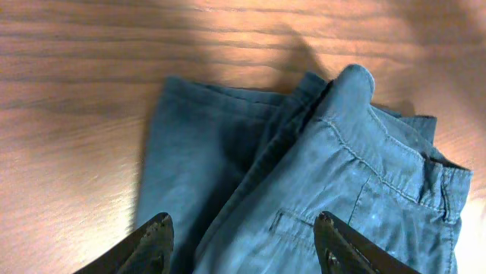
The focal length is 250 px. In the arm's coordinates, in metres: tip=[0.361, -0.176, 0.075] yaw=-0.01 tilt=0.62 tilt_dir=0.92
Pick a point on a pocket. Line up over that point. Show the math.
Pocket: pixel (295, 235)
Going straight down, the gripper lands at: (196, 188)
Error right in the picture ≈ 0.074 m
Error up in the picture ≈ -0.038 m
Picture right, in the arm's axes = (cos(yaw), sin(yaw)) = (cos(-0.01), sin(-0.01)) = (1.000, -0.010)
Picture up, in the arm's axes = (-sin(yaw), cos(yaw)) = (0.010, 1.000)
Move = error right × picture right + error up × picture up = 0.074 × (1.000, -0.010) + (-0.038) × (0.010, 1.000) = (0.074, -0.039) m
Goal = tip + move = (0.361, -0.176) + (0.074, -0.039) = (0.435, -0.215) m
Distance to move = √(0.074² + (-0.039)²) = 0.084 m
Already lined up (within 0.02 m)? 0.084 ≥ 0.02, so no
